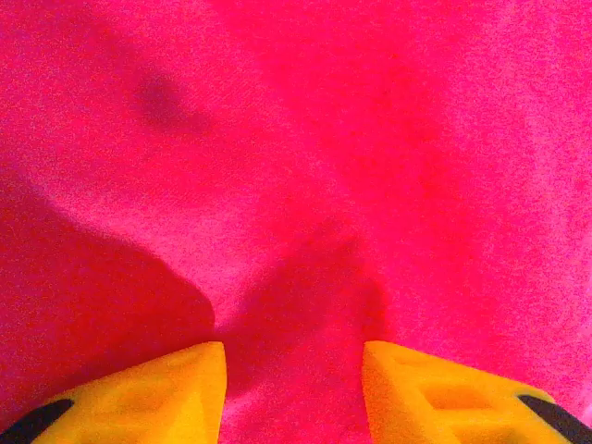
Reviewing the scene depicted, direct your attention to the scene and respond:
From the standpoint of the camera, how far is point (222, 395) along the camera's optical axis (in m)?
0.088

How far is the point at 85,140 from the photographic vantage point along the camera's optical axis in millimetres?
67

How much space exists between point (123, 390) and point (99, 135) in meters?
0.049

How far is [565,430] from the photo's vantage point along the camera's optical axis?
0.177 ft

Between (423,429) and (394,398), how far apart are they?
0.012 m

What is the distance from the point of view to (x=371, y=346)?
85 millimetres

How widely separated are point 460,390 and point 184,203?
66mm

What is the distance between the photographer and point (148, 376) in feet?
0.234

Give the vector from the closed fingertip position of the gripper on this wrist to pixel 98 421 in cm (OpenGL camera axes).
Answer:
(-3.2, 0.3, 3.5)

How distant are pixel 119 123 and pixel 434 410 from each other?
76 millimetres

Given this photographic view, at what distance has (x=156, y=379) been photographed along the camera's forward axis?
7.1cm

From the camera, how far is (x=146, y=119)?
0.070 m

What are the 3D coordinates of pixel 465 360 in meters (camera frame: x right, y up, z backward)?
(0.061, -0.048, -0.126)

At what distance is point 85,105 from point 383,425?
0.282ft

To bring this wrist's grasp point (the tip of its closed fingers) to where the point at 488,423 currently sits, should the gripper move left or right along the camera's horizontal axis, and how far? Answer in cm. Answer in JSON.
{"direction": "right", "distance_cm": 3.1}

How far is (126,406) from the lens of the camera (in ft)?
0.223

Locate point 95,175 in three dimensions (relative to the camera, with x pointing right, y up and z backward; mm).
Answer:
(-37, 9, -69)

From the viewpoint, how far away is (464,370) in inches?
2.83

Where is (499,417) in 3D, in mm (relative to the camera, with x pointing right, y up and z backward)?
(33, -31, -57)

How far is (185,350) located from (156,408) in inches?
0.64
